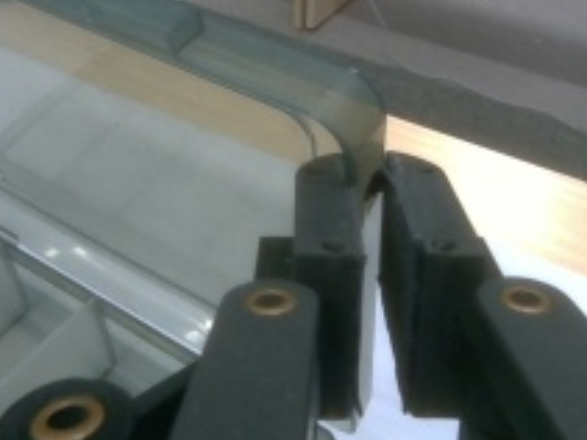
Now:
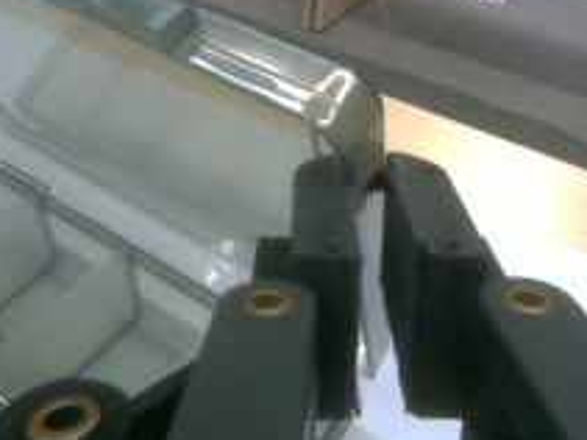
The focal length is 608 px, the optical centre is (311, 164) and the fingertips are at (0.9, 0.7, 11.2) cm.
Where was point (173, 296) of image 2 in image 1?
[146, 347]
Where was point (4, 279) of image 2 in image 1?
out of view
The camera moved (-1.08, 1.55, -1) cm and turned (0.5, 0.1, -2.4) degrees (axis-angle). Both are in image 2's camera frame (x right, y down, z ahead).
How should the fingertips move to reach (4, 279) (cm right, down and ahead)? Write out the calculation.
Same point in image 1: out of view, so can't triangulate
Depth ≈ 23.8 cm
Right of the camera = (x − centre x) × depth / focal length = (4 − 311) × 23.8 / 608 = -12.0 cm
Down from the camera = (y − centre y) × depth / focal length = (279 − 164) × 23.8 / 608 = 4.5 cm
From the fingertips = (right, down, depth) − fingertips = (-12.0, 4.5, 23.8) − (0.9, 0.7, 11.2) = (-12.9, 3.8, 12.6) cm
Between the fingers? no
